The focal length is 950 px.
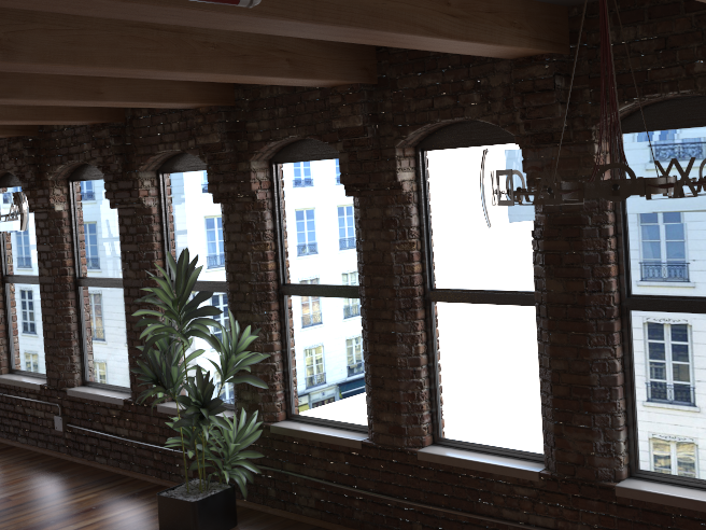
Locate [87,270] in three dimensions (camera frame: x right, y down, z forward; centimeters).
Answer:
(-253, 5, 938)

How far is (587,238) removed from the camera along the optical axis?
5331mm

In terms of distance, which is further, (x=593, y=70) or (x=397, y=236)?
(x=397, y=236)

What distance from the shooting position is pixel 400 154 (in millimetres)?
6223

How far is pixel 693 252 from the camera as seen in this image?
16.7 ft

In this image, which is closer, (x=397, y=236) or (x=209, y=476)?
(x=397, y=236)

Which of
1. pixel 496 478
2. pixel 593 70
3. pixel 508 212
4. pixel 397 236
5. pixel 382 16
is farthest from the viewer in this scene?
pixel 397 236

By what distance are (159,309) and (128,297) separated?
0.35 metres

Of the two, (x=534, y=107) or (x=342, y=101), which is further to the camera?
(x=342, y=101)

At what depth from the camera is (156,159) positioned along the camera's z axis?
818 centimetres

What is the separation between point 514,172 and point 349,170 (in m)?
3.92

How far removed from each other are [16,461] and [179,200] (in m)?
3.30

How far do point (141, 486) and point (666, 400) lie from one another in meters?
4.92

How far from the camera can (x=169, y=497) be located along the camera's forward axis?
23.3 ft

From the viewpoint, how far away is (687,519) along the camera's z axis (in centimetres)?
508

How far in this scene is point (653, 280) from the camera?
5265 mm

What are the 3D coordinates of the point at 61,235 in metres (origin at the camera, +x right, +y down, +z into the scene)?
(-2.78, -0.29, 9.40)

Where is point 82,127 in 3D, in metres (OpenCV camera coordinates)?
(-2.43, -1.24, 8.76)

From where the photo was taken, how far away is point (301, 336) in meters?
7.32

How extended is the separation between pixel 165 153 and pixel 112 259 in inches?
59.5

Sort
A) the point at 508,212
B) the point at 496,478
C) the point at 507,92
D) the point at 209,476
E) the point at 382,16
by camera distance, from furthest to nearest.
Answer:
the point at 209,476 > the point at 496,478 > the point at 507,92 > the point at 382,16 > the point at 508,212

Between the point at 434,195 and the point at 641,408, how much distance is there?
1.93 metres

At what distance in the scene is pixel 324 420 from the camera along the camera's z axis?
7.23m
